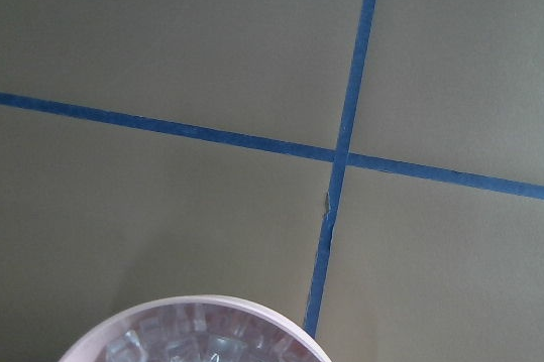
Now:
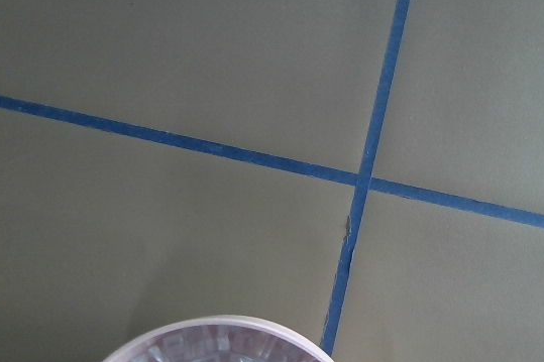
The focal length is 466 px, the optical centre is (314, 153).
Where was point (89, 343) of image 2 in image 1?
[71, 331]
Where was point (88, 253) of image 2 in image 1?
[66, 242]
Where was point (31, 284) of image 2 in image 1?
[12, 275]
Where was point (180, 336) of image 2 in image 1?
[156, 319]
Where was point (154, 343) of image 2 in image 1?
[131, 326]
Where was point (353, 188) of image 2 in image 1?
[331, 164]
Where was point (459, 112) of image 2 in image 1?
[436, 82]
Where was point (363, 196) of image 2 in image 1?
[341, 172]
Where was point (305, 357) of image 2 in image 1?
[282, 335]
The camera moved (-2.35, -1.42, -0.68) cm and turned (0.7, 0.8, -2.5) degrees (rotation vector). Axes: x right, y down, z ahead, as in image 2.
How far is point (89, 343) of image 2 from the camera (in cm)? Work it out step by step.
Same point in image 1: (71, 331)
Lens distortion: small
Corrected for the turn = (71, 331) rotated by (-0.7, -0.8, 2.5) degrees = (54, 328)
Parallax in x = 54 - 89 = -35 px
Pixels from centre = 54 - 314 = -260 px
Depth = (focal length * move right - pixels from centre * move ahead) / parallax = (466 * (-2.35) - (-260) * (-0.68)) / (-35) = (-1095.1 - 176.8) / (-35) = -1271.9 / (-35) = 36.3 cm
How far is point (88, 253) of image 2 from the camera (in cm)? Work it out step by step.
Same point in image 1: (66, 242)
Lens distortion: small
Corrected for the turn = (66, 242) rotated by (-0.7, -0.8, 2.5) degrees = (53, 237)
Parallax in x = 53 - 88 = -35 px
Pixels from centre = 53 - 314 = -261 px
Depth = (focal length * move right - pixels from centre * move ahead) / parallax = (466 * (-2.35) - (-261) * (-0.68)) / (-35) = (-1095.1 - 177.48) / (-35) = -1272.58 / (-35) = 36.4 cm
